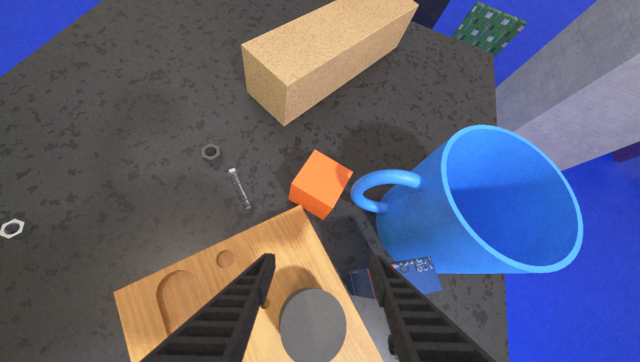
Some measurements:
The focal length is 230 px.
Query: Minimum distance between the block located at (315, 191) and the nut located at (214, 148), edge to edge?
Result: 8 cm.
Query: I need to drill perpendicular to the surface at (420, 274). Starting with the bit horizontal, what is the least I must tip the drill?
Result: 90 degrees.
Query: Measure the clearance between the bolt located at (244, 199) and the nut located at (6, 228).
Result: 15 cm.
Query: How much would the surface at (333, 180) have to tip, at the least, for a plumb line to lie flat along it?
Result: 90 degrees.
